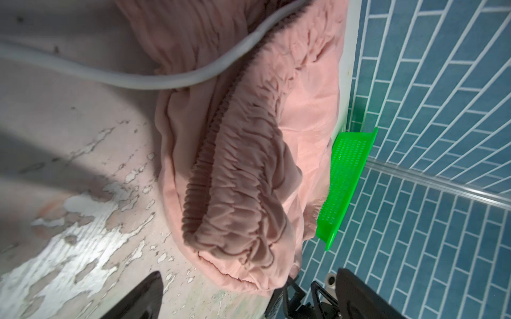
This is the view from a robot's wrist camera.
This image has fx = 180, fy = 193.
The cloth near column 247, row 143 — how far ahead of the fingertips along the approach axis, in inches? Number only. Answer: 1.1
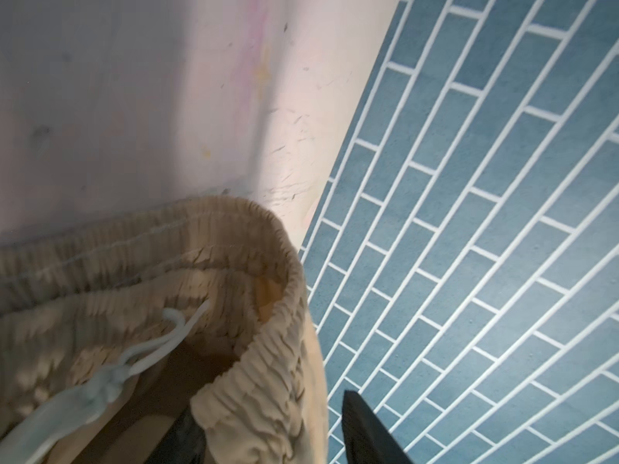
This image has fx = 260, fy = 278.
The beige cloth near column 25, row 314 — how far ahead of the fingertips along the approach axis, in inches? Number only. Answer: 0.2
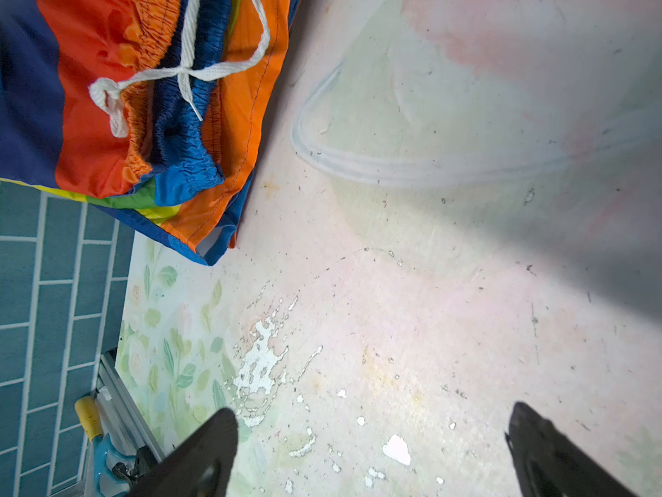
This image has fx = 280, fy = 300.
The white drawstring — how far ahead of the fingertips along the approach axis, in inches? Number only. Answer: 6.3
